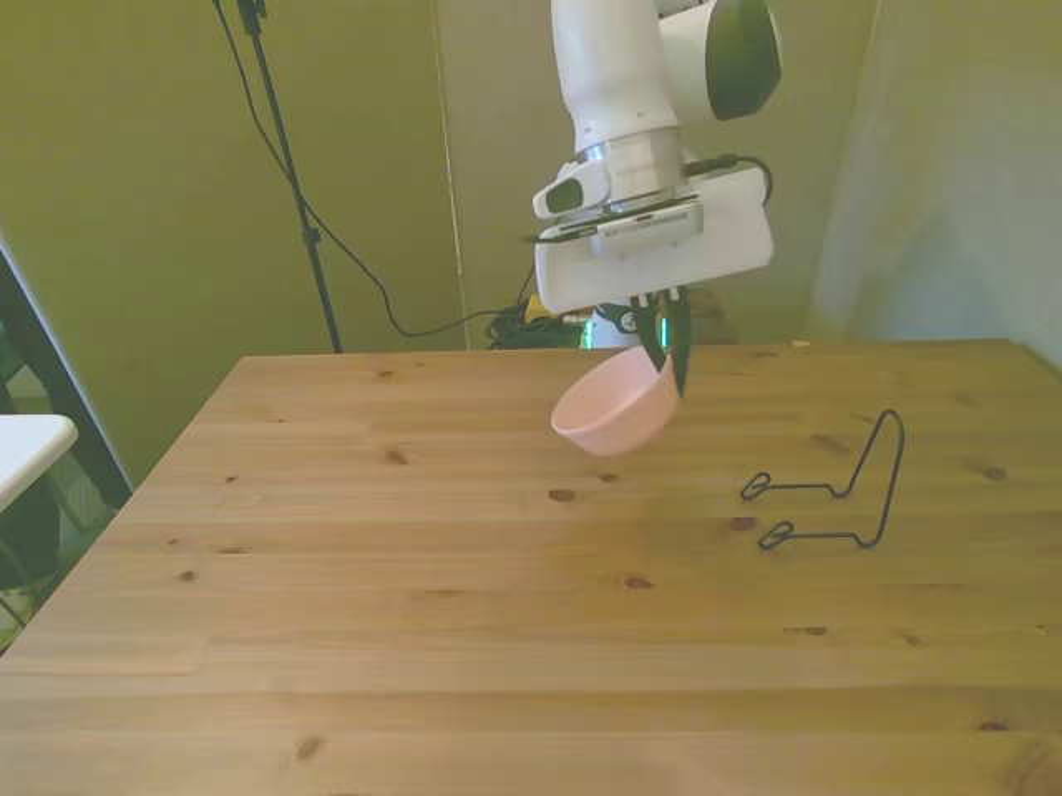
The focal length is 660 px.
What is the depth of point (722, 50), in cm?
53.8
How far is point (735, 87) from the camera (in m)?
0.55
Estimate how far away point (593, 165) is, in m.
0.53
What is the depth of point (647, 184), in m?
0.52
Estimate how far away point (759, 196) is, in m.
0.53
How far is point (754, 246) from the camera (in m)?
0.54
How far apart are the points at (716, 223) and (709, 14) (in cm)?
17.5
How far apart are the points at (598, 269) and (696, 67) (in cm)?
18.6
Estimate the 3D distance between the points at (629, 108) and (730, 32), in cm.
11.6
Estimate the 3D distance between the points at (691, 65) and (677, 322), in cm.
21.4
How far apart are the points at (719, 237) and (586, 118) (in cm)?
14.5
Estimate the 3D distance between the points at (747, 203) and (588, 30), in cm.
18.2
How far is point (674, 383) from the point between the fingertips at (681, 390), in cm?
1.6
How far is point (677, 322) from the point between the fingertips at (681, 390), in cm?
6.5
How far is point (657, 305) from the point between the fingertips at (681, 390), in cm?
8.3
